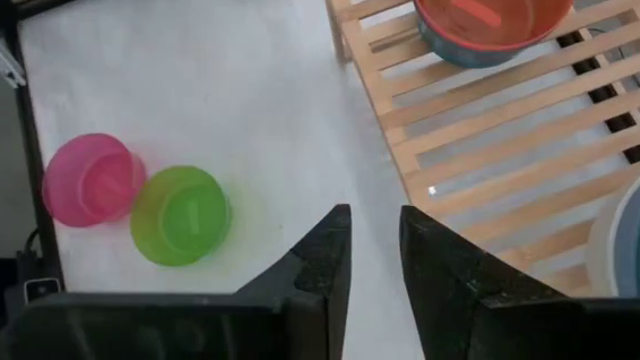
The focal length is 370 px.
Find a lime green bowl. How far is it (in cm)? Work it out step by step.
Location: (181, 212)
Endpoints: (136, 244), (220, 188)
Size in pixels = sqrt((220 - 136)^2 + (244 - 188)^2) = 101 px
Actual size ≈ 12.3 cm
Depth = focal length * actual size / size in pixels = 370 * 12.3 / 101 = 45.1 cm
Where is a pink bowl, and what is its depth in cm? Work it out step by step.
Location: (95, 174)
Endpoints: (69, 226), (114, 138)
Size in pixels = sqrt((114 - 69)^2 + (226 - 138)^2) = 99 px
Actual size ≈ 12.2 cm
Depth = focal length * actual size / size in pixels = 370 * 12.2 / 99 = 45.6 cm
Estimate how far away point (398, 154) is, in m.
0.299
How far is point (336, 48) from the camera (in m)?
0.489
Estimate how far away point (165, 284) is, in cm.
46.1
